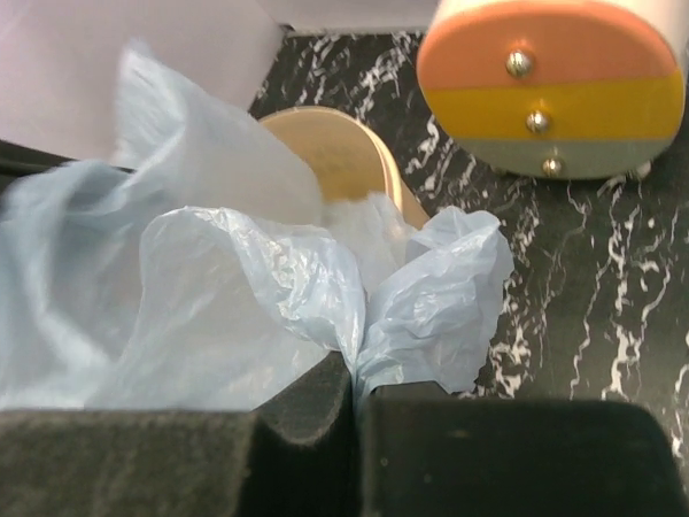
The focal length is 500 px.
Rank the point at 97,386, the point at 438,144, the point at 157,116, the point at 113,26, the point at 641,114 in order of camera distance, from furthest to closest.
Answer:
the point at 113,26
the point at 438,144
the point at 641,114
the point at 157,116
the point at 97,386

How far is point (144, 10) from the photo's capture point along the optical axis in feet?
2.659

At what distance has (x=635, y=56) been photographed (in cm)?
34.7

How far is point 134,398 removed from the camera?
193 millimetres

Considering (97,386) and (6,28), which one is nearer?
(97,386)

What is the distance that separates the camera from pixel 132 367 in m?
0.198

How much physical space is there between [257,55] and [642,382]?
867 millimetres

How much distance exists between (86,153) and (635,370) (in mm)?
795

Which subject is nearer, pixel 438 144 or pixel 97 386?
pixel 97 386

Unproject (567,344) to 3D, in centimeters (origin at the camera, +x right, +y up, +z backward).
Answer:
(22.5, -8.6, -47.9)

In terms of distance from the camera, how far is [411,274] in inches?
4.91

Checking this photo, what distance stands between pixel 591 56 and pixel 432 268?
12.92 inches

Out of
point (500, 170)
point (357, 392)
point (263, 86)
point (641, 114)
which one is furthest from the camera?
point (263, 86)

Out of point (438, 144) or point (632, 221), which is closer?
point (632, 221)

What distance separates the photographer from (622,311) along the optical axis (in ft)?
1.517

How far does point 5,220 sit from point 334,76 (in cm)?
67.7

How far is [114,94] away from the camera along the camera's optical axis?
80.6cm

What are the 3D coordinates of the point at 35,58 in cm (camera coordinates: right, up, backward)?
(-41.5, 27.1, -72.0)

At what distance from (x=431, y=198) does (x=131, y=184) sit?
437 mm

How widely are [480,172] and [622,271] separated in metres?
0.213

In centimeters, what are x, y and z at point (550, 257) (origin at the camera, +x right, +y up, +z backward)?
(22.5, 0.1, -52.3)

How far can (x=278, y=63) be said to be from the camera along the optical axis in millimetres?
933

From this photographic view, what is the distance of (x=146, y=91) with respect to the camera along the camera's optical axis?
0.279 m
